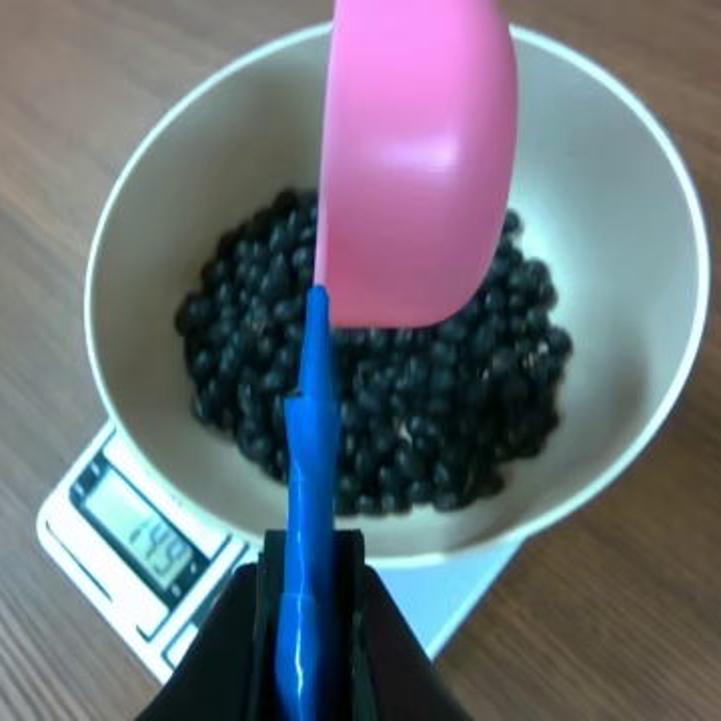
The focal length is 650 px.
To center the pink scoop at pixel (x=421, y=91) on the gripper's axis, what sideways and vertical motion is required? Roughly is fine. Move the gripper 2 centimeters right and 7 centimeters up.
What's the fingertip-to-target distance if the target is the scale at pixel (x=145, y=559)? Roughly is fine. About 17 centimeters from the scale.
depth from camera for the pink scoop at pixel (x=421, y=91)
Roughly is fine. It's roughly 11 centimeters from the lens.
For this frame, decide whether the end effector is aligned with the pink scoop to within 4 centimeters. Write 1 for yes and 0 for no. 0
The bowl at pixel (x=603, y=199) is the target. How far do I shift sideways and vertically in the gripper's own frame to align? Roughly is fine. To line the gripper up with the bowl at pixel (x=603, y=199) in its own frame, it should move 9 centimeters right and 3 centimeters up.
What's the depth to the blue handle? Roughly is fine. Maybe 7 centimeters.
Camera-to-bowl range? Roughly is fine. Its depth is about 19 centimeters.
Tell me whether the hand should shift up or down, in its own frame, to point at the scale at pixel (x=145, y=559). To aim directly at the scale at pixel (x=145, y=559), the end effector must shift, in its own frame, down.
